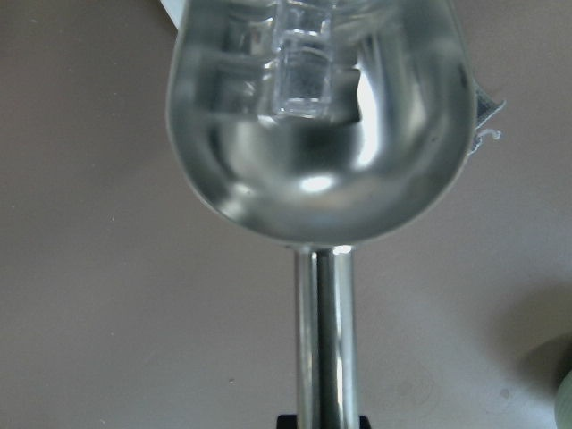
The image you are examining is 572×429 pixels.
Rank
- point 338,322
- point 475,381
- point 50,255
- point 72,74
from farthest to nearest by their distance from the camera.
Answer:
1. point 475,381
2. point 50,255
3. point 72,74
4. point 338,322

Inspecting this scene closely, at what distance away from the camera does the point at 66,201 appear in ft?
1.000

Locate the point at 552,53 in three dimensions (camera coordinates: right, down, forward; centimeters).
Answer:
(18.8, -11.4, 29.2)

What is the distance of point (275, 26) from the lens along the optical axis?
0.478 ft

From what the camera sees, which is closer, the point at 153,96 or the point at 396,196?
the point at 396,196

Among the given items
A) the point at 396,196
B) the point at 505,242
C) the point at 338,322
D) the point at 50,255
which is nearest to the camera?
the point at 338,322

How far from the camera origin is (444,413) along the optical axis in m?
0.405

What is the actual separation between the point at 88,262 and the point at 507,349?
0.375m

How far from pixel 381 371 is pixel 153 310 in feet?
0.695

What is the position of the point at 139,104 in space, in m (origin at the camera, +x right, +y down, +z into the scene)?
(-0.101, -0.075, 0.285)

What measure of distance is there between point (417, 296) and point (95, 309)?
0.270 meters

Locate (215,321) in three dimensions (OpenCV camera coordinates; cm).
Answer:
(-6.0, 9.2, 35.0)

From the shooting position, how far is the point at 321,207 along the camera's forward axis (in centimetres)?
13.1

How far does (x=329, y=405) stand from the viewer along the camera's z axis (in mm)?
96

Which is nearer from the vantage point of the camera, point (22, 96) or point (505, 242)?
point (22, 96)

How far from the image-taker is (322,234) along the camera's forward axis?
128 mm

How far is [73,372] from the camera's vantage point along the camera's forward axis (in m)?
0.358

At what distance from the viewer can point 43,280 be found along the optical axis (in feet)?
1.068

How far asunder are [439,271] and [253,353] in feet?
0.575

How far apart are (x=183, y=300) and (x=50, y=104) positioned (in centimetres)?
17.5

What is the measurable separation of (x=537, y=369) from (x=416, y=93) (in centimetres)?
36.8

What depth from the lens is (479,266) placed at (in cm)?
35.0
